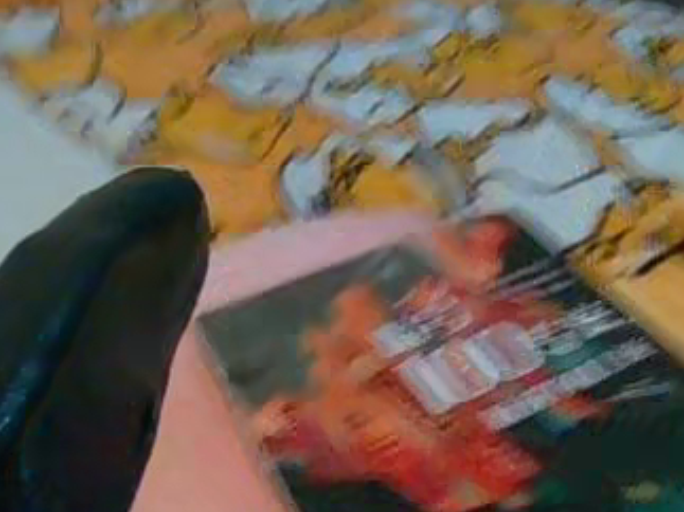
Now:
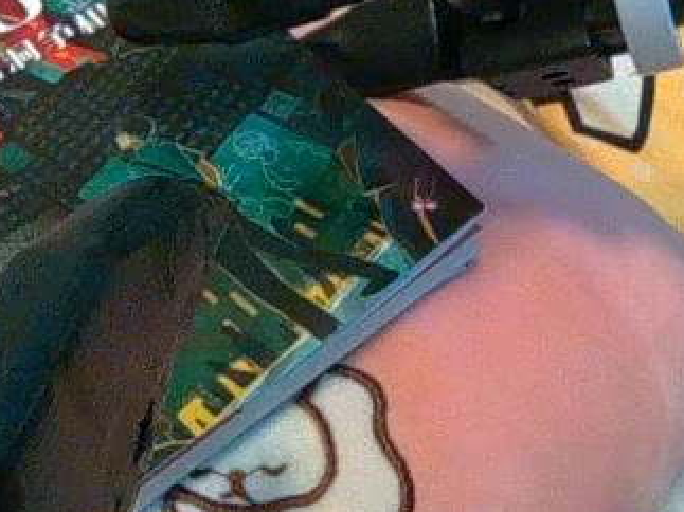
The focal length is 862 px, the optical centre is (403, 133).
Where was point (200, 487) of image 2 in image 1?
out of view
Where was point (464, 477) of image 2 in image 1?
out of view
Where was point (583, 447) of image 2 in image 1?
out of view
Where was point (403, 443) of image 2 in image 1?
out of view
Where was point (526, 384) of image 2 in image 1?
out of view
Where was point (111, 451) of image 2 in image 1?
on the gripper
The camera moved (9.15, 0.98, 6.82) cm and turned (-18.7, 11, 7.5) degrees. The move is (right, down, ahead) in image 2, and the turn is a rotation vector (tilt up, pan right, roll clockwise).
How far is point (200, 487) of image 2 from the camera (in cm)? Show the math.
Match in image 1: out of view, so can't triangulate
Depth ≈ 16.7 cm
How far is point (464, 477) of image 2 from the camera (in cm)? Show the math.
Match in image 1: out of view, so can't triangulate
Depth ≈ 18.4 cm
